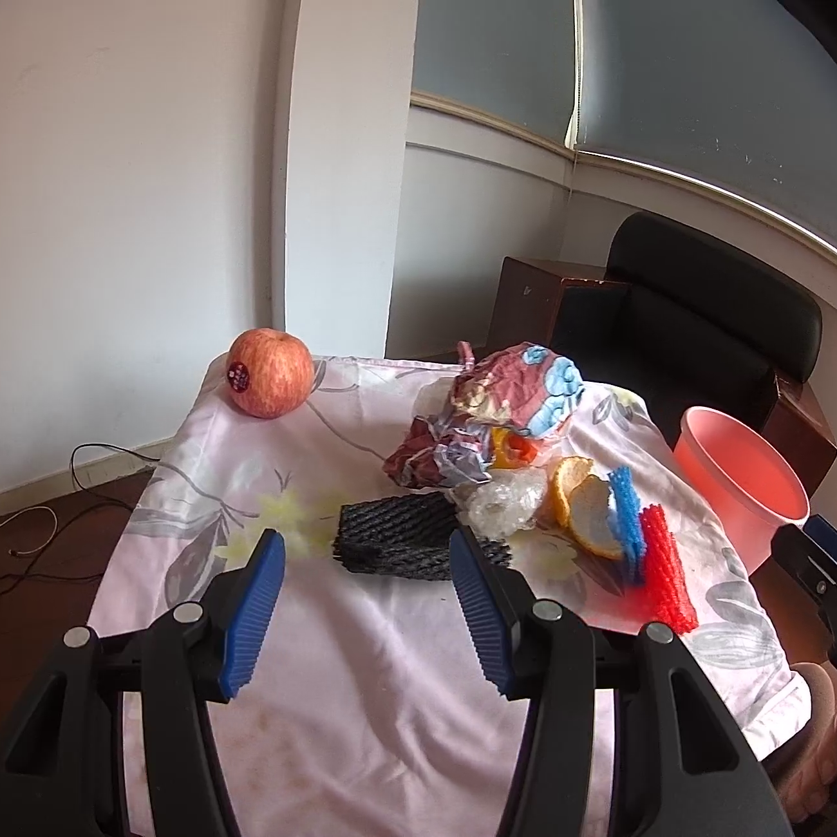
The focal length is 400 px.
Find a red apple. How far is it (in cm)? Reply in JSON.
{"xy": [270, 373], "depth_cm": 32.2}
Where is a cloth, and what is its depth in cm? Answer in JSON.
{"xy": [370, 722], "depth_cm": 15.7}
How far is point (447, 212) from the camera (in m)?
1.121
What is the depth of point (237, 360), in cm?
32.5
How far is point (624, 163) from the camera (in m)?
0.984
